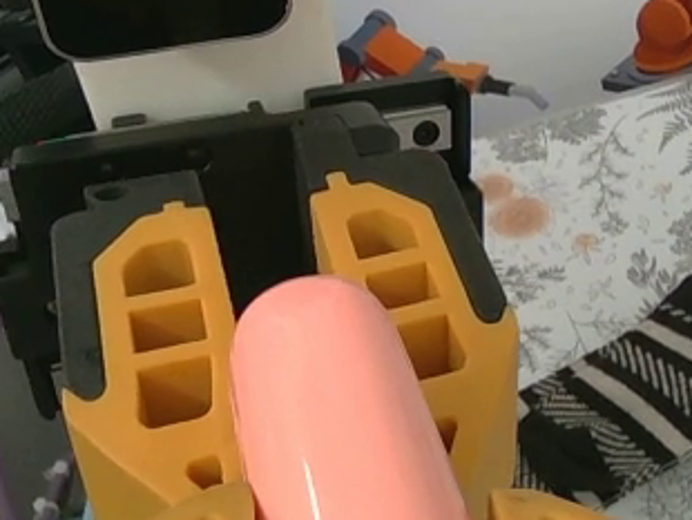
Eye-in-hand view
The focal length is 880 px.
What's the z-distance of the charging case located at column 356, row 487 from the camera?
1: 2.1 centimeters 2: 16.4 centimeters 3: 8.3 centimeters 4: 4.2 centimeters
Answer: 3
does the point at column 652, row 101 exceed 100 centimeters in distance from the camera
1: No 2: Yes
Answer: 1
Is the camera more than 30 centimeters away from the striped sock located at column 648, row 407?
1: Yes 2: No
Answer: 1
